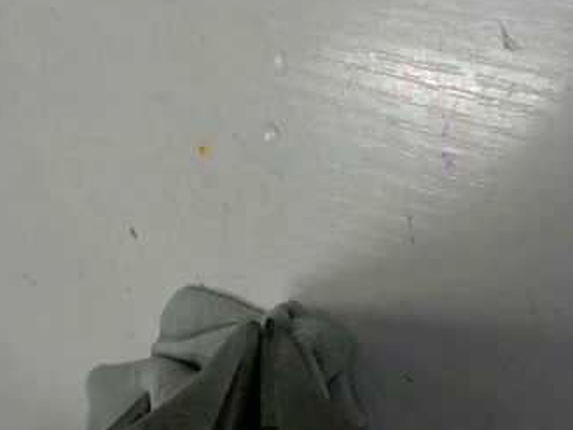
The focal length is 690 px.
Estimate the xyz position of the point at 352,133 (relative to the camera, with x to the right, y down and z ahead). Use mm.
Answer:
(11, -14, 121)

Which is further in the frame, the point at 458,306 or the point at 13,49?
the point at 13,49

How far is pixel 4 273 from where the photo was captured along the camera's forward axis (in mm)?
250

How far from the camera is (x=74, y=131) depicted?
179 mm

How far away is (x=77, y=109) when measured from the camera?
0.570 feet

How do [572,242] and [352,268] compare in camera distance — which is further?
[352,268]

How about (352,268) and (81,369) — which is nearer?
(352,268)

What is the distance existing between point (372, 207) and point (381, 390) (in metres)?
0.043

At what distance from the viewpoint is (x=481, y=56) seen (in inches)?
3.93

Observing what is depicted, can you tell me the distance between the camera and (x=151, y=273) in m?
0.184

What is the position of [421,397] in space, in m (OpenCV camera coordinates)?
(0.027, 0.037, 0.136)

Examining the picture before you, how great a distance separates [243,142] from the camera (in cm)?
13.9

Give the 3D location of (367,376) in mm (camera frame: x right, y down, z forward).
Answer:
(17, 34, 144)

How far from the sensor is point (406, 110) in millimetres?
111

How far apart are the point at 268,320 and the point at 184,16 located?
65 mm

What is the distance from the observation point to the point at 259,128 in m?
0.134

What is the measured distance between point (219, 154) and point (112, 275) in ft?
0.227

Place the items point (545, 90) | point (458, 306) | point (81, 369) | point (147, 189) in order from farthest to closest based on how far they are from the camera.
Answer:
1. point (81, 369)
2. point (147, 189)
3. point (458, 306)
4. point (545, 90)

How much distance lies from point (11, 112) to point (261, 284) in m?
0.095

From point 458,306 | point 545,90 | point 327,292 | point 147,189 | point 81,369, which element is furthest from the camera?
point 81,369

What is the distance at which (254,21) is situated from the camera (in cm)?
12.5

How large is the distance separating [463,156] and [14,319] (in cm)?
21.0
